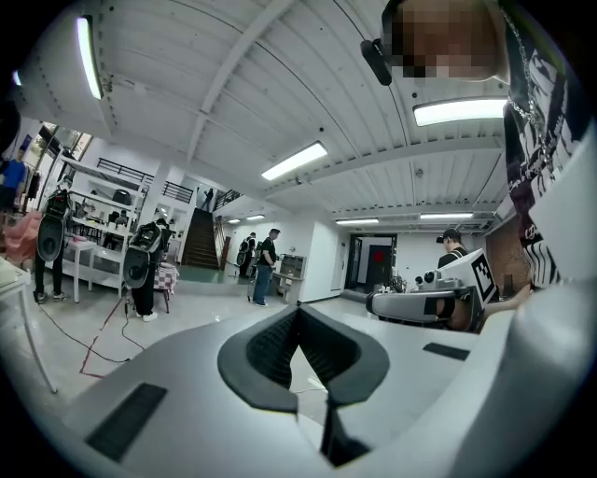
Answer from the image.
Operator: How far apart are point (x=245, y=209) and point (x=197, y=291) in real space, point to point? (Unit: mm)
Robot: 3203 millimeters
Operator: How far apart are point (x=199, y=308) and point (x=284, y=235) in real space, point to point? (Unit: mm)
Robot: 3099 millimeters
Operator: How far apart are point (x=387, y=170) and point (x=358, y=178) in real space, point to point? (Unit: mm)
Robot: 566 millimeters
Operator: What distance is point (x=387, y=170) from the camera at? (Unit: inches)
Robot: 79.3 inches
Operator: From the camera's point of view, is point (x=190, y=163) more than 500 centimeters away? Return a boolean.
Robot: false
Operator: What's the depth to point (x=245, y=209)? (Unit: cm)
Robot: 492.2 centimeters
